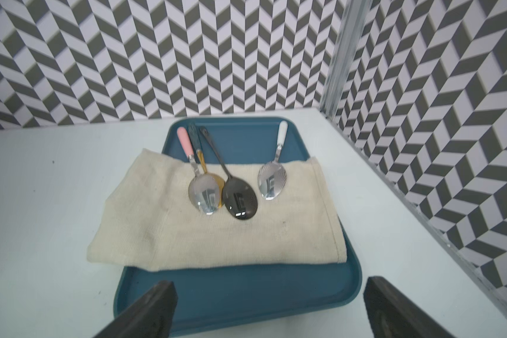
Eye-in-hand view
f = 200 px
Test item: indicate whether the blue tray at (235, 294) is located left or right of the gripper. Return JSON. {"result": "left"}
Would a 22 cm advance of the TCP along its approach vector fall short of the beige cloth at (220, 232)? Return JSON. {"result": false}
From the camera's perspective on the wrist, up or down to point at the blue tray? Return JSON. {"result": "down"}
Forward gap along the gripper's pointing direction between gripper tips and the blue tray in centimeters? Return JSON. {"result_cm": 5.0}
